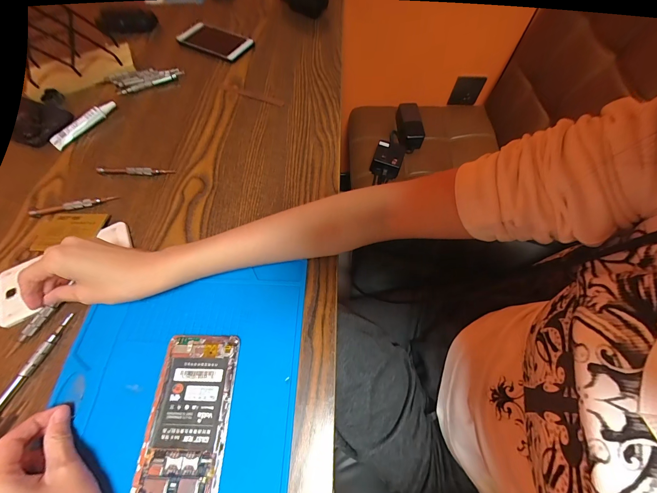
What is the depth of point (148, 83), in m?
0.470
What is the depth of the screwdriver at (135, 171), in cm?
38.6
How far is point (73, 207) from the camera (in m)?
0.359
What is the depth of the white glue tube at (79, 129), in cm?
43.3
